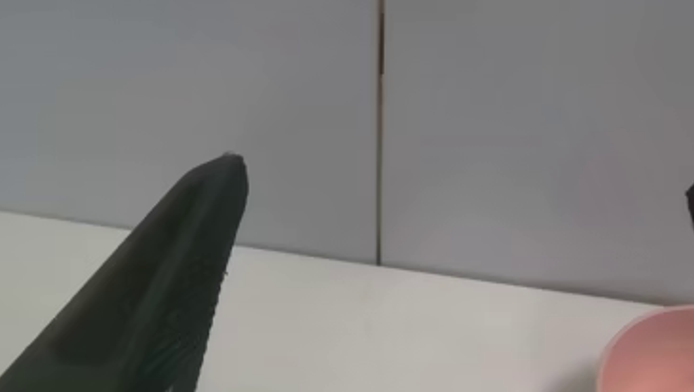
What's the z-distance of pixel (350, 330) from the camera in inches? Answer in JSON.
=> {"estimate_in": 17.1}
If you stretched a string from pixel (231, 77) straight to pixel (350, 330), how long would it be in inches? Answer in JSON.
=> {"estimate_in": 7.4}
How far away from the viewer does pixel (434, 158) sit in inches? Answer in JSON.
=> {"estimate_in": 15.8}
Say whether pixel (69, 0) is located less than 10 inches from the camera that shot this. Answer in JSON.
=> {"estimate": false}
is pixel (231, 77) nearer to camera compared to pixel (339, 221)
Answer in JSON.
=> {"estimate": true}
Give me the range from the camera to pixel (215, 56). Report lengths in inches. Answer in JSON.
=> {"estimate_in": 15.4}
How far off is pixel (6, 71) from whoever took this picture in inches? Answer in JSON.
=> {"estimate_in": 17.4}
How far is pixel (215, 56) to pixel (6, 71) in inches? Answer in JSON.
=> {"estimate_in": 6.1}
